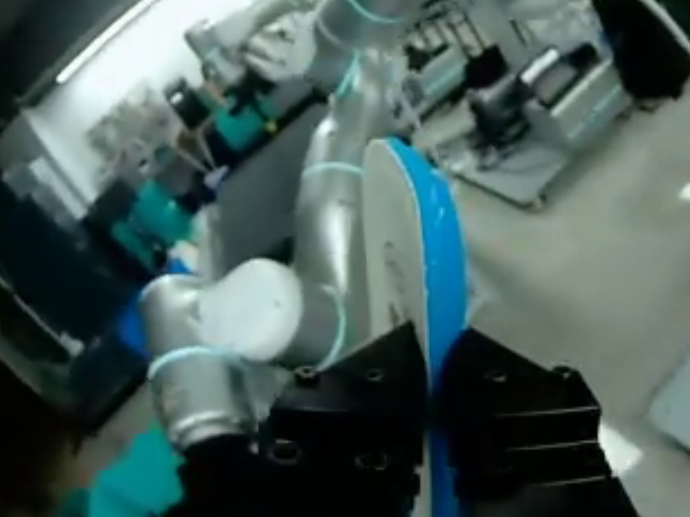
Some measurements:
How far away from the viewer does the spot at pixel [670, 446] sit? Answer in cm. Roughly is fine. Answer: Its depth is about 90 centimeters.
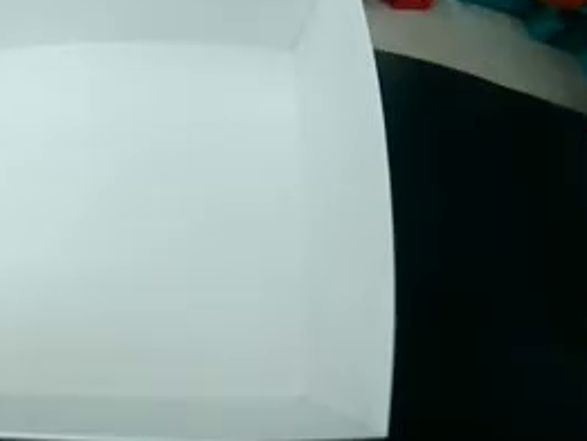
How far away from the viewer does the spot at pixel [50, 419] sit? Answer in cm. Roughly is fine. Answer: Its depth is about 20 centimeters.
